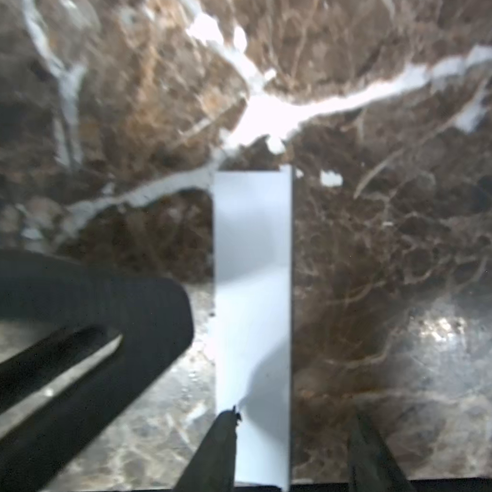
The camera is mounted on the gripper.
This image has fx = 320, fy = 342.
> Depth estimate for the thin white plastic strip at (252, 197), please.
10.2 centimeters
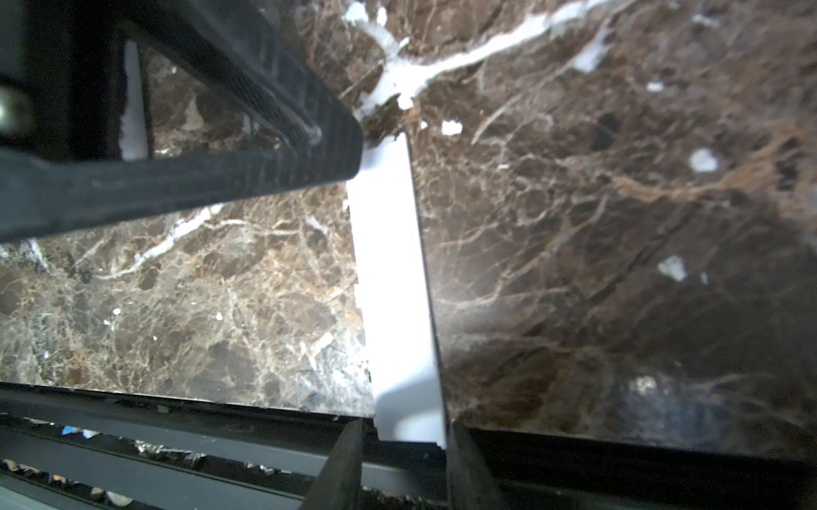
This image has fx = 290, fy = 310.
> Depth estimate for the thin white plastic strip at (389, 291), please.
10.3 centimeters
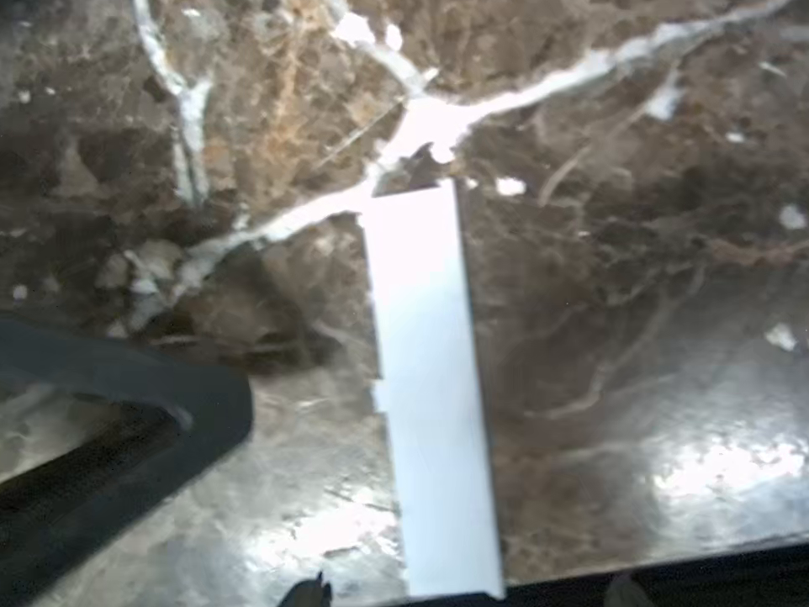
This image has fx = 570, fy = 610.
> Depth estimate for the thin white plastic strip, please.
14.7 centimeters
